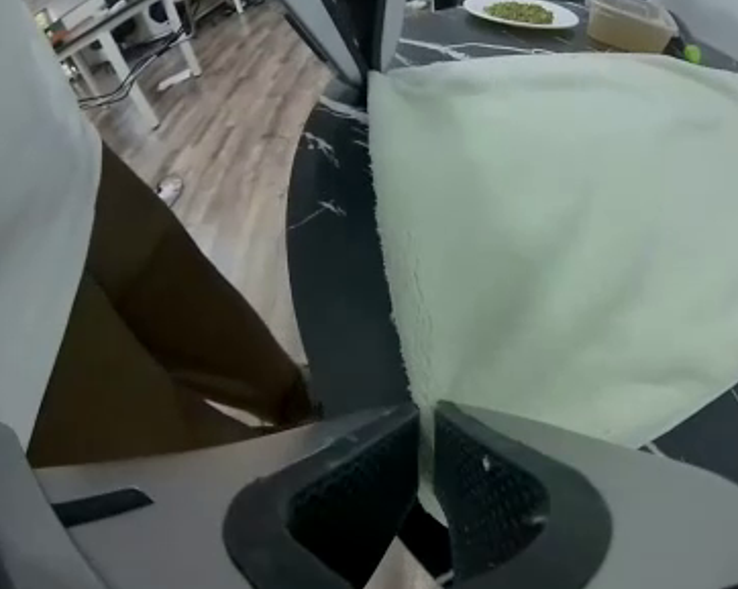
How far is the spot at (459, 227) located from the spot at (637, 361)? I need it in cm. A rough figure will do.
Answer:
10
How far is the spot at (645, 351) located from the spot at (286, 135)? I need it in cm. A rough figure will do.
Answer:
157
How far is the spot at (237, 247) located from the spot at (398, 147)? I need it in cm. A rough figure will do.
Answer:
106
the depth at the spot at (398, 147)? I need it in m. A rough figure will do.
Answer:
0.16
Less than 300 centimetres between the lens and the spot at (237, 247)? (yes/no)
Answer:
Yes.
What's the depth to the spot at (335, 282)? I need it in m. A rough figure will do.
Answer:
0.14
